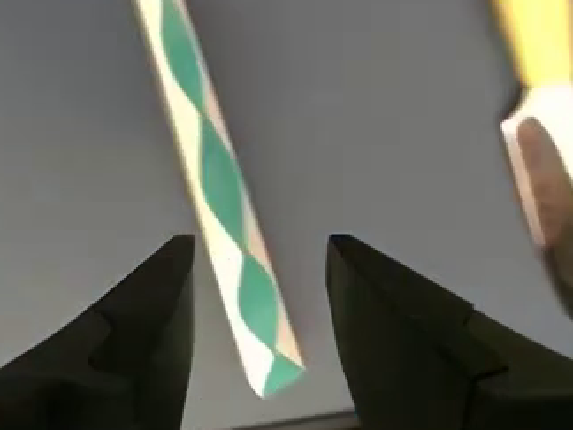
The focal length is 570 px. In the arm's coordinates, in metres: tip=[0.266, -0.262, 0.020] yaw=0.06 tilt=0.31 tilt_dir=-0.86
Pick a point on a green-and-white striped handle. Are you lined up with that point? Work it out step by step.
Green-and-white striped handle: pixel (211, 179)
Spot straight below the gripper: (230, 181)
Gap right in the image ≈ -0.005 m
Gap up in the image ≈ 0.001 m
Image right, in the arm's axes = (cos(yaw), sin(yaw)) = (cos(0.06), sin(0.06)) = (0.998, 0.060)
Image up, in the arm's axes = (-sin(yaw), cos(yaw)) = (-0.060, 0.998)
Move = gap right × image right + gap up × image up = -0.005 × (0.998, 0.060) + 0.001 × (-0.060, 0.998) = (-0.005, 0.001) m
Goal = tip + move = (0.266, -0.262) + (-0.005, 0.001) = (0.261, -0.261) m
Distance to move = √((-0.005)² + 0.001²) = 0.005 m
Lined up (within 0.02 m)? 0.005 < 0.02, so yes
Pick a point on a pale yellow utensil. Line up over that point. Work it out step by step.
Pale yellow utensil: pixel (538, 45)
Spot straight below the gripper: (230, 181)
Gap right in the image ≈ 0.066 m
Gap up in the image ≈ 0.029 m
Image right, in the arm's axes = (cos(yaw), sin(yaw)) = (cos(0.06), sin(0.06)) = (0.998, 0.060)
Image up, in the arm's axes = (-sin(yaw), cos(yaw)) = (-0.060, 0.998)
Move = gap right × image right + gap up × image up = 0.066 × (0.998, 0.060) + 0.029 × (-0.060, 0.998) = (0.064, 0.033) m
Goal = tip + move = (0.266, -0.262) + (0.064, 0.033) = (0.330, -0.229) m
Distance to move = √(0.064² + 0.033²) = 0.072 m
Lined up before moving (within 0.02 m)? 0.072 ≥ 0.02, so no
